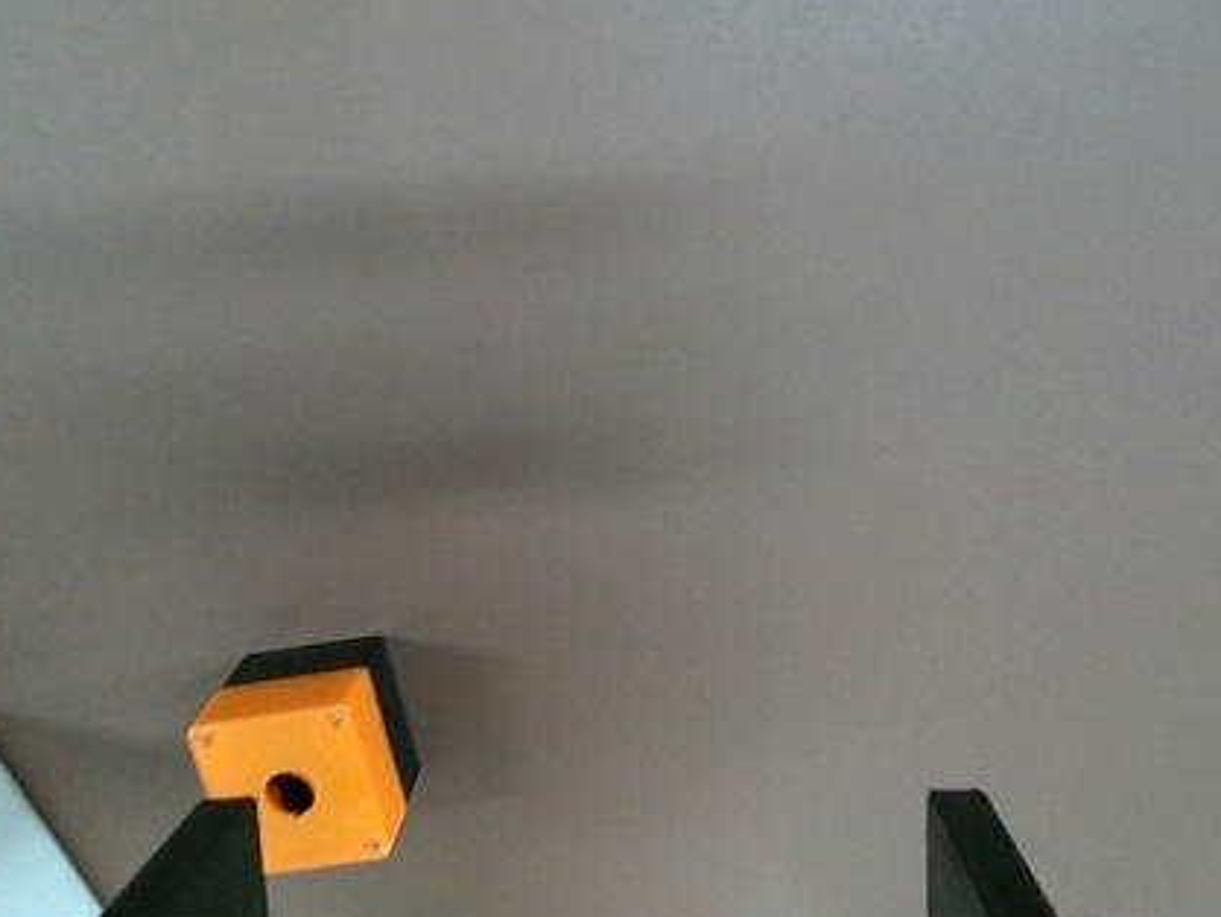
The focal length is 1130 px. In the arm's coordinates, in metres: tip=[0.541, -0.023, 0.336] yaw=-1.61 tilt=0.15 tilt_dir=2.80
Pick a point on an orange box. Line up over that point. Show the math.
Orange box: pixel (302, 737)
Going straight down, the gripper lands at: (672, 333)
Gap right in the image ≈ -0.158 m
Gap up in the image ≈ -0.162 m
Image right, in the arm's axes = (cos(yaw), sin(yaw)) = (cos(-1.61), sin(-1.61)) = (-0.039, -0.999)
Image up, in the arm's axes = (-sin(yaw), cos(yaw)) = (0.999, -0.039)
Move = gap right * image right + gap up * image up = -0.158 * (-0.039, -0.999) + (-0.162) * (0.999, -0.039) = (-0.156, 0.164) m
Goal = tip + move = (0.541, -0.023) + (-0.156, 0.164) = (0.385, 0.141) m
Distance to move = sqrt((-0.156)^2 + 0.164^2) = 0.226 m
Already lined up (within 0.02 m)? 0.226 >= 0.02, so no
